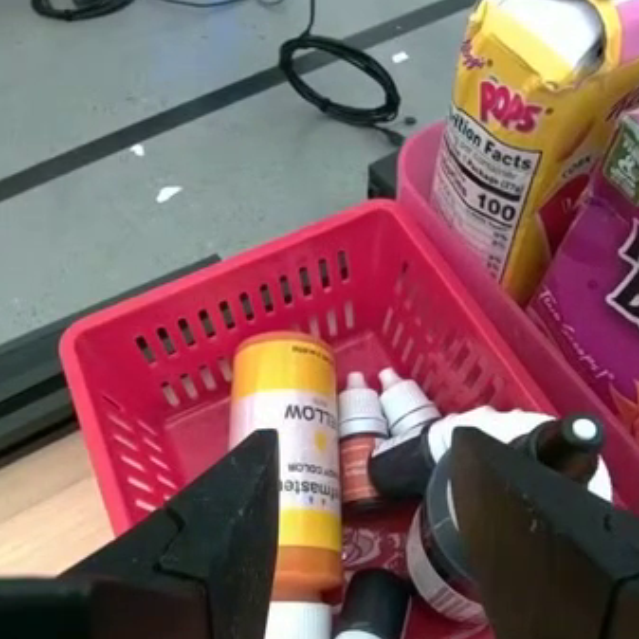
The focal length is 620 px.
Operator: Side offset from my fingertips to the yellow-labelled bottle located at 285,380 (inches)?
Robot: left 0.6 inches
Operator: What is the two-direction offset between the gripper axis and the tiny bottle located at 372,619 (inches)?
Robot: right 0.3 inches and down 2.5 inches
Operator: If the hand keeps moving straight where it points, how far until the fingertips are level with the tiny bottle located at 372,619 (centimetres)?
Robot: 2.6 centimetres
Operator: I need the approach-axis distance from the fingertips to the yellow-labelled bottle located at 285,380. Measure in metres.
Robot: 0.074 metres
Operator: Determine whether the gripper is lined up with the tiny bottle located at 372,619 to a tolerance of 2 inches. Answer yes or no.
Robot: no
